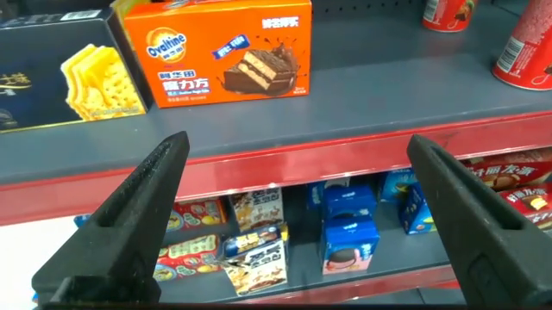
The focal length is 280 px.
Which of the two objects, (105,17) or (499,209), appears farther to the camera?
(105,17)

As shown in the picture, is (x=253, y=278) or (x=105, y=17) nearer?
(x=105, y=17)

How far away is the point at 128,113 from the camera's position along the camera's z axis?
0.300 meters

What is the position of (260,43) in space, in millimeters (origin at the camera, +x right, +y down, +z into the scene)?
(-15, -113, 275)

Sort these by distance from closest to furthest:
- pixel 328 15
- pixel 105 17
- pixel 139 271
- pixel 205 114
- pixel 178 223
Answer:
1. pixel 139 271
2. pixel 105 17
3. pixel 205 114
4. pixel 328 15
5. pixel 178 223

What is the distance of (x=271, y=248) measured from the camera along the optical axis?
474 millimetres

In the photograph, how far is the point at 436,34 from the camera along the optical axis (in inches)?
17.22

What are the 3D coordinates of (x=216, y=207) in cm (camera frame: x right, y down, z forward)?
(-12.9, 11.0, 63.0)

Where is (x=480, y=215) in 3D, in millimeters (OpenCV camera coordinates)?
(61, 17, 82)

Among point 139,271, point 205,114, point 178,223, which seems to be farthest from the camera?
point 178,223

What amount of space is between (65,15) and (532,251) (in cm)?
34.2

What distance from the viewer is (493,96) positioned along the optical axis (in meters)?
0.320

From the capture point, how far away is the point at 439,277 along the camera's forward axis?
2.037 feet

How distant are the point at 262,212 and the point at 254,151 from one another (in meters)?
0.381

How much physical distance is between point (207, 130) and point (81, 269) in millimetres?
224

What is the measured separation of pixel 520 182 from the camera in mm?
676

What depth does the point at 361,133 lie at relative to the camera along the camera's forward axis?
272mm

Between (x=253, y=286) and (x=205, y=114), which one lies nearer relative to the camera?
(x=205, y=114)

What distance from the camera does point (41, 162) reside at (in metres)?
0.259

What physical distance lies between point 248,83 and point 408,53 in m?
0.250

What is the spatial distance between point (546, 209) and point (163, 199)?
30.29 inches

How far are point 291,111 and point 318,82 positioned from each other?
0.071m

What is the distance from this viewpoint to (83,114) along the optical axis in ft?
0.960
